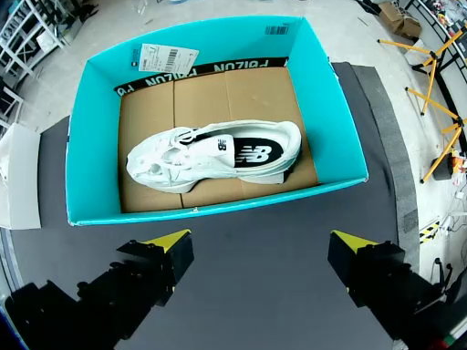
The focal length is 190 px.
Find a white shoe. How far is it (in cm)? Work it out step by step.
Pixel: (216, 154)
Edges: (210, 124), (216, 178)
Size in the image = sqrt((216 - 210)**2 + (178 - 124)**2) = 54 px
Actual size ~ 7.7 cm
Distance = focal length * actual size / size in the image = 190 * 7.7 / 54 = 27.1 cm
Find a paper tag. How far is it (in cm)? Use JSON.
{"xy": [163, 56], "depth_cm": 27.5}
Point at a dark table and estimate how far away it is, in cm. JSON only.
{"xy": [257, 305], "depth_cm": 29.7}
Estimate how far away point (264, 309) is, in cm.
29.6
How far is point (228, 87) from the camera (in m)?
0.369
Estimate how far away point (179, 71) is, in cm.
33.3
